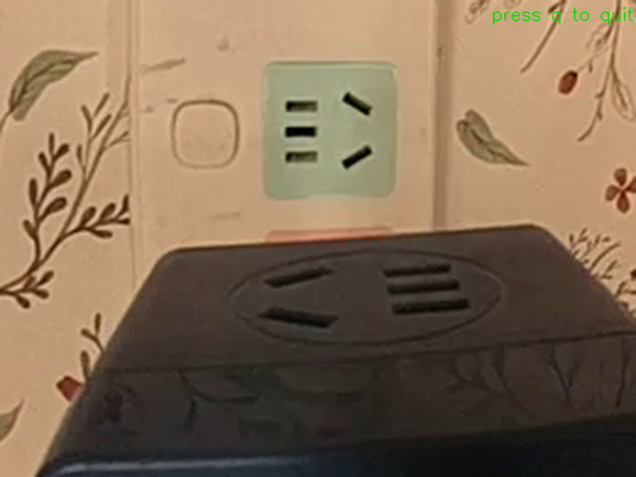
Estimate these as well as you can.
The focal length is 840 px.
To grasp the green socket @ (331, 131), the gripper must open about 3 centimeters.
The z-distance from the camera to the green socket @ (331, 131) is 21 centimeters.
